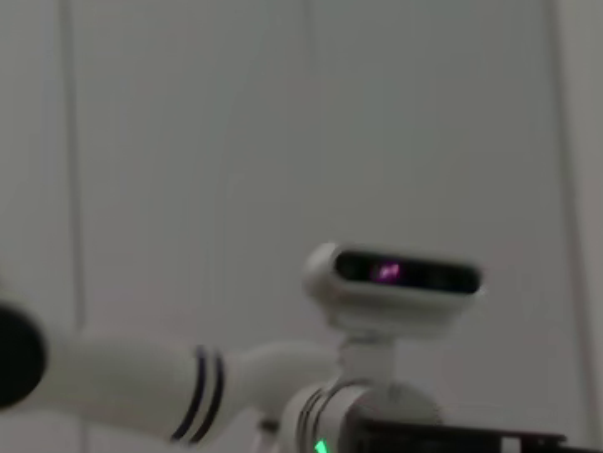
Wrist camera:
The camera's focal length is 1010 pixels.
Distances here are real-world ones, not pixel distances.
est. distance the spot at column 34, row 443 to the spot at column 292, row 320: 0.42 meters
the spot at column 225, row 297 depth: 1.52 meters
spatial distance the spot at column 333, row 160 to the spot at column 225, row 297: 0.26 meters
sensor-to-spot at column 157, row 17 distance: 1.54 meters
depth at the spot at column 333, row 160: 1.50 meters
